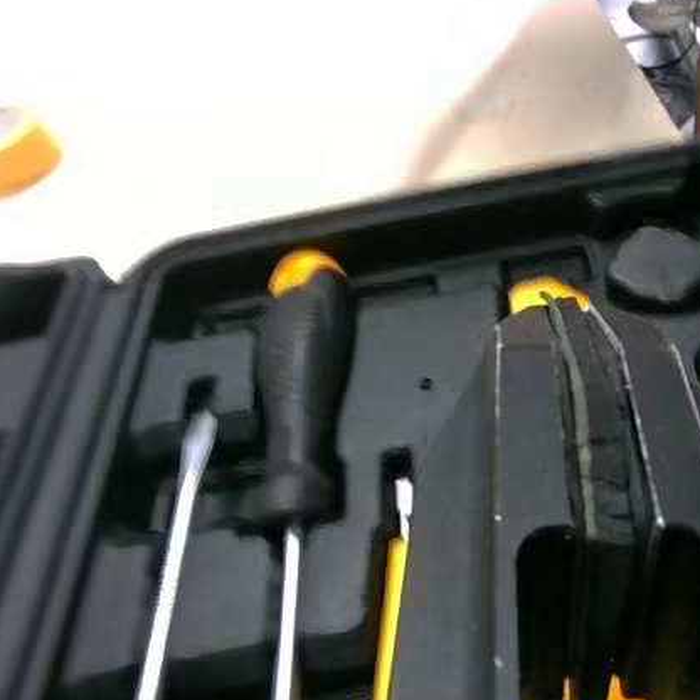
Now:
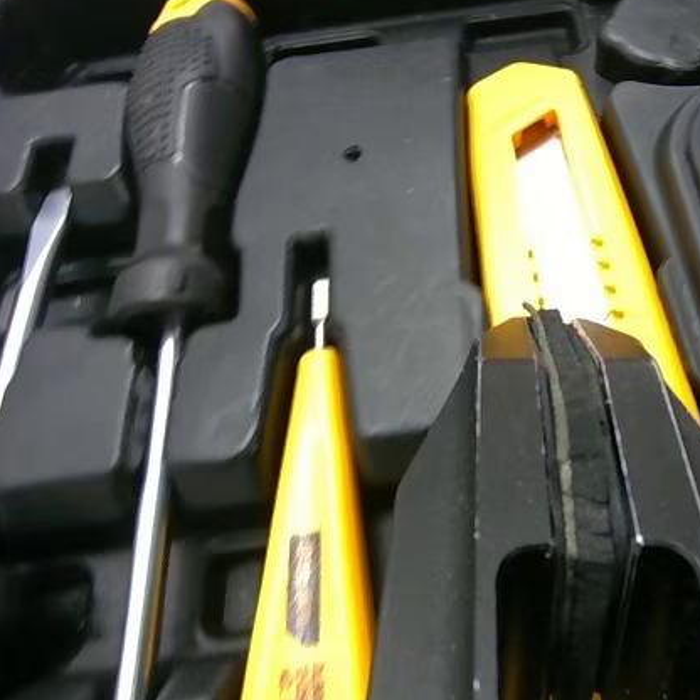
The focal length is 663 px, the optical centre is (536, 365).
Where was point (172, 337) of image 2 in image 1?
[295, 535]
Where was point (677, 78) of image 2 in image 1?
[667, 307]
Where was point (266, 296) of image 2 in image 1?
[365, 501]
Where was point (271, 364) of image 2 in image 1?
[371, 552]
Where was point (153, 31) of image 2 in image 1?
[274, 293]
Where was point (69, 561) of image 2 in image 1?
out of view
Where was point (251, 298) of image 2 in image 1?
[353, 501]
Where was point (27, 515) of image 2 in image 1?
[191, 680]
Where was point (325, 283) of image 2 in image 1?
[408, 486]
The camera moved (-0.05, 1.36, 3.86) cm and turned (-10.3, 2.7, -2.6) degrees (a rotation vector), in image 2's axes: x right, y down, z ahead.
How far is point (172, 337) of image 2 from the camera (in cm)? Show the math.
Same point in image 1: (295, 535)
Lens distortion: small
Corrected for the turn = (295, 535) rotated by (10.3, -2.7, 2.6) degrees = (261, 403)
Shift in x = 261 - 172 = 89 px
Pixels from centre = 261 - 536 = -275 px
Depth = (focal length × move right - pixels from centre × move ahead) / shift = (663 × (-0.05) - (-275) × 3.86) / 89 = (-33.15 - (-1061.5)) / 89 = 1028.35 / 89 = 11.6 cm
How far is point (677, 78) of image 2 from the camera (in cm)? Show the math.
Same point in image 1: (667, 307)
Lens distortion: small
Corrected for the turn = (667, 307) rotated by (10.3, -2.7, 2.6) degrees = (644, 190)
Shift in y = 190 - 78 = 112 px
Pixels from centre = 190 - 365 = -175 px
Depth = (focal length × move down - pixels from centre × move ahead) / shift = (663 × 1.36 - (-175) × 3.86) / 112 = (901.68 - (-675.5)) / 112 = 1577.18 / 112 = 14.1 cm
